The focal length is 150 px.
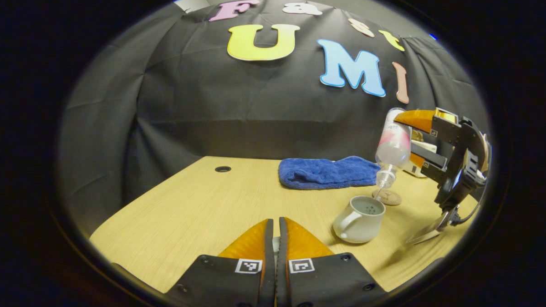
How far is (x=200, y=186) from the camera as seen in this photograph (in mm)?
362

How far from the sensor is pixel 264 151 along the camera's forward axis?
0.628 meters

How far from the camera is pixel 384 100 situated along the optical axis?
552 millimetres

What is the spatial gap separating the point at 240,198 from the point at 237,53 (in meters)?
0.640

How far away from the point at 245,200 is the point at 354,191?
1.005 feet

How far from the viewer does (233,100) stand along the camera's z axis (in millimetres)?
549

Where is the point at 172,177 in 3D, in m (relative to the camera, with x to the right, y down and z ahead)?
(-0.331, 0.087, 0.392)

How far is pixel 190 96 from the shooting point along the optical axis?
505 mm

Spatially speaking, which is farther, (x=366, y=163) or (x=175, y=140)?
(x=175, y=140)

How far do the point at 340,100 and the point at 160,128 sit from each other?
2.750ft

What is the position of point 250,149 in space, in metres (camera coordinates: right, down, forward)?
(-0.099, -0.019, 0.626)

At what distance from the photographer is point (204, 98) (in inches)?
20.60

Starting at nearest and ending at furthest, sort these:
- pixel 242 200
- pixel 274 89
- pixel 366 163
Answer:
pixel 242 200 → pixel 366 163 → pixel 274 89

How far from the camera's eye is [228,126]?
0.583 m

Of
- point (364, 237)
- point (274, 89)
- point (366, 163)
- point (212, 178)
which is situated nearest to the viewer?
point (364, 237)

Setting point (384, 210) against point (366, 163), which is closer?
point (384, 210)

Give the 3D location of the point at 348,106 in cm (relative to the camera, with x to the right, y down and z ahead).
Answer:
(34.7, -24.6, 57.5)

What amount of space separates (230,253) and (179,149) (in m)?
0.668

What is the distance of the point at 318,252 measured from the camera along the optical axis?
0.072m

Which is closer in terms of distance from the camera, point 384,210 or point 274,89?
point 384,210

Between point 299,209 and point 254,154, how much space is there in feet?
1.295

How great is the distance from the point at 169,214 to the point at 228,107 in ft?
1.618

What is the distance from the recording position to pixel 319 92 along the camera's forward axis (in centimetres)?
56.2
